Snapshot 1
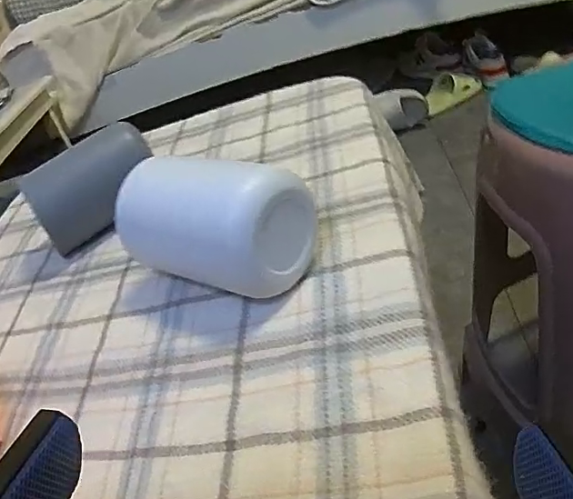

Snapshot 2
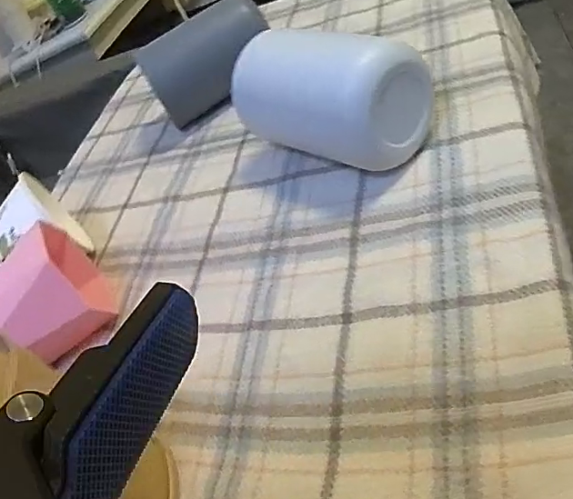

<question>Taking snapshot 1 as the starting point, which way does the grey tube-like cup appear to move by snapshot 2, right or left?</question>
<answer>right</answer>
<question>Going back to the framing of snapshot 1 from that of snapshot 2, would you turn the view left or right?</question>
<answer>right</answer>
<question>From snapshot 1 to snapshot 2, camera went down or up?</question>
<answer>down</answer>
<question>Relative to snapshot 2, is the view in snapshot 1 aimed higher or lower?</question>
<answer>higher</answer>
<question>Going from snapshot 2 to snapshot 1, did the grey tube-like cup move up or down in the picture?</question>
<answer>down</answer>
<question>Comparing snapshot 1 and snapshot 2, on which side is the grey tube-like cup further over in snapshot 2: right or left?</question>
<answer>right</answer>
